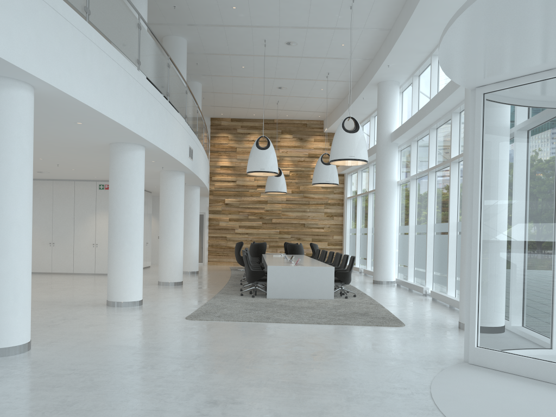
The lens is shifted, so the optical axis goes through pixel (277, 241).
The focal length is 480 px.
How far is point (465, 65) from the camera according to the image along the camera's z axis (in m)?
4.74

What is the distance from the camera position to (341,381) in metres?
4.69

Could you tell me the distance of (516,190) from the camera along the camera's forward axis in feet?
16.7

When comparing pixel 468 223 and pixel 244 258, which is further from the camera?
pixel 244 258

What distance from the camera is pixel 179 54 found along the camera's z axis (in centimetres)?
1292

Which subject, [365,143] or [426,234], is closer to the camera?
[365,143]

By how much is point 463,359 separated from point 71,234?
13.6m

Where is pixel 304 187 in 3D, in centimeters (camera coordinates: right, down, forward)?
(123, -250, 2197)

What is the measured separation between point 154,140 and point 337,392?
6.53 meters

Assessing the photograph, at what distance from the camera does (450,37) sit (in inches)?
161

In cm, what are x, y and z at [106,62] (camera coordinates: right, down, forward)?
(-248, -260, 697)

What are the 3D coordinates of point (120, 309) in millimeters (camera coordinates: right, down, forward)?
(-2900, 1239, 8853)

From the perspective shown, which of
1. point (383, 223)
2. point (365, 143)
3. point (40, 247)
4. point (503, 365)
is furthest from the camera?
point (40, 247)

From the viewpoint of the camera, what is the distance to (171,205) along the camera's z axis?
42.4ft

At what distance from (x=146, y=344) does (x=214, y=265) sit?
15600 mm

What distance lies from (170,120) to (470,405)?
8.43m

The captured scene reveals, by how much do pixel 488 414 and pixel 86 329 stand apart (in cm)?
543

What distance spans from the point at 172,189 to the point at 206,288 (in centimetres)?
280

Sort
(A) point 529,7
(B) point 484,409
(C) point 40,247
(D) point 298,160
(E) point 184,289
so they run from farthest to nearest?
1. (D) point 298,160
2. (C) point 40,247
3. (E) point 184,289
4. (B) point 484,409
5. (A) point 529,7

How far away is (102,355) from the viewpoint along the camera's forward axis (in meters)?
5.51

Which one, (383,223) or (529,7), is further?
(383,223)

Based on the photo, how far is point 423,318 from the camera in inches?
336

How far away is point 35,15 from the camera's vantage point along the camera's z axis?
5.24 metres
